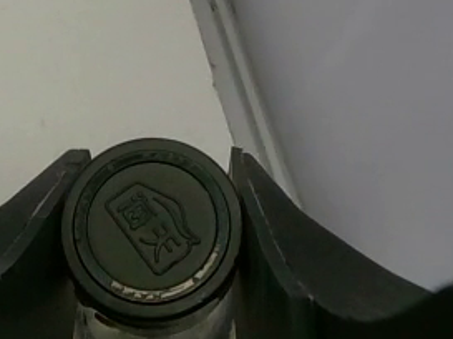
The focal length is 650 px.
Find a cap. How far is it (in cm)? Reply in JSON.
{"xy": [150, 233], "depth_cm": 11.4}
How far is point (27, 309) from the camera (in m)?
0.09
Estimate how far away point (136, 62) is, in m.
0.65
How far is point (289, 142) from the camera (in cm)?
65.7
